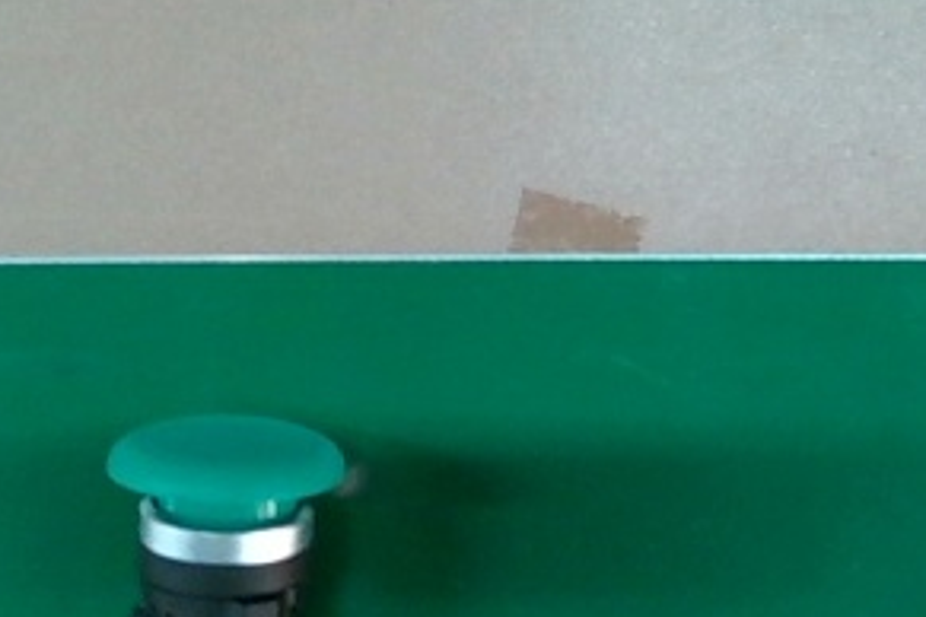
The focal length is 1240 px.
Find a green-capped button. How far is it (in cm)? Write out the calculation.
Pixel: (217, 472)
Edges: (109, 472), (345, 472)
Size in the image = 345 - 109 = 236 px
True size ≈ 3.8 cm
Depth = focal length × true size / size in the image = 1240 × 3.8 / 236 = 20.0 cm
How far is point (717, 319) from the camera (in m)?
0.217
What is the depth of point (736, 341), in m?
0.217
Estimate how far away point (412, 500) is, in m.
0.225
